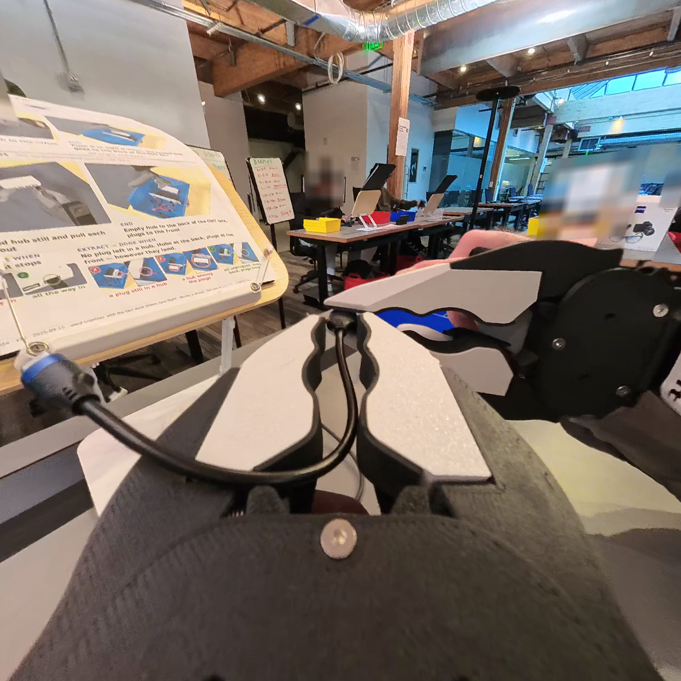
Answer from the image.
Tell me the distance between the camera and the black plug located at (342, 320). I need it in feet. Tell me briefly.
Roughly 0.5 feet from the viewpoint.
Tell me the distance between the camera and the spot at (123, 92). I need it in feet. Tell me briefly.
Roughly 10.6 feet from the viewpoint.
Tell me the distance between the camera and the spot at (372, 188). I need it in feet. Tell me briefly.
Roughly 8.4 feet from the viewpoint.
Tell me the distance between the camera and the spot at (342, 264). I need it in feet. Tell me briefly.
Roughly 14.7 feet from the viewpoint.
Tell me the distance between the camera and the spot at (2, 441). I need it in feet. Tell me briefly.
Roughly 4.6 feet from the viewpoint.
Tell me the distance between the camera and the spot at (155, 68). I need it in feet. Tell me briefly.
Roughly 11.1 feet from the viewpoint.
